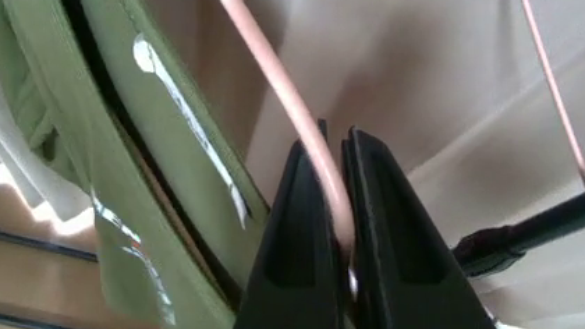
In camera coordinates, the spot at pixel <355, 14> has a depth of 42.7 cm.
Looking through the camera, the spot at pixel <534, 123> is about 53.1 cm away.
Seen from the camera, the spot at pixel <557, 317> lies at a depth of 110.1 cm.
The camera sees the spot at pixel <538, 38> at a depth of 41.6 cm.
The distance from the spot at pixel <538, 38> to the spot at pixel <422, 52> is 10.8 cm.
